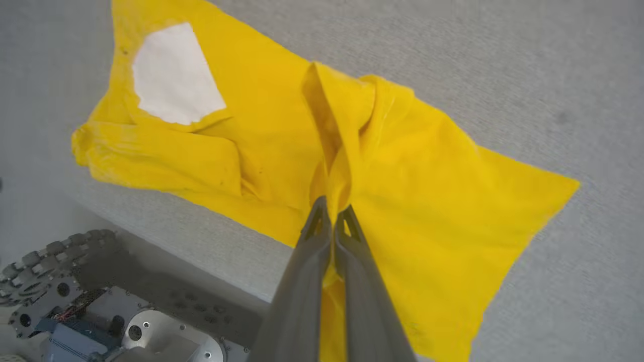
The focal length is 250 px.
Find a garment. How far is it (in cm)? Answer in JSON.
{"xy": [255, 132], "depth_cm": 17.1}
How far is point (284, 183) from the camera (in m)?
0.178
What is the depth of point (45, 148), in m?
0.206
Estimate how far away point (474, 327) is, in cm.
18.2
